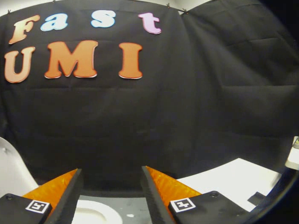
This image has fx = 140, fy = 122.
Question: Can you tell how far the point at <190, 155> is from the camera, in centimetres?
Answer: I'd say 118.8 centimetres.

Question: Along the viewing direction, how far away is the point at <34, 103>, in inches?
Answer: 31.2 inches or so.

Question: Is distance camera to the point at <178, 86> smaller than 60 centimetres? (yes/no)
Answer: No

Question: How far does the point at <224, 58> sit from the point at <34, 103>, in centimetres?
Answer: Best guess: 173.6 centimetres.

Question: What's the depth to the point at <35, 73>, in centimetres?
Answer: 76.9 centimetres or so.

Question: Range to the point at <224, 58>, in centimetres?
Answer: 112.8 centimetres.

